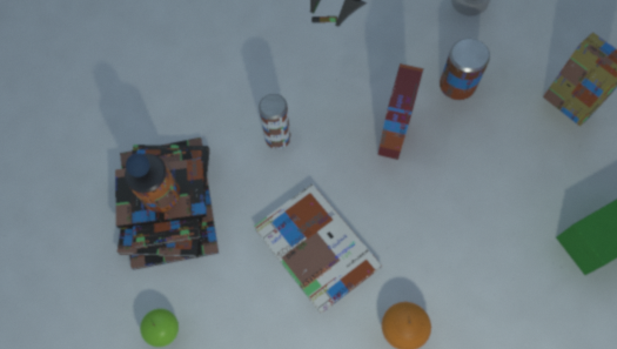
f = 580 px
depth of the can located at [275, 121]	1060 millimeters.
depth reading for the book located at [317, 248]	1066 millimeters.
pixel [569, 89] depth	1130 millimeters.
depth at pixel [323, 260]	1057 millimeters.
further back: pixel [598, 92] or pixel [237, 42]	Pixel [237, 42].
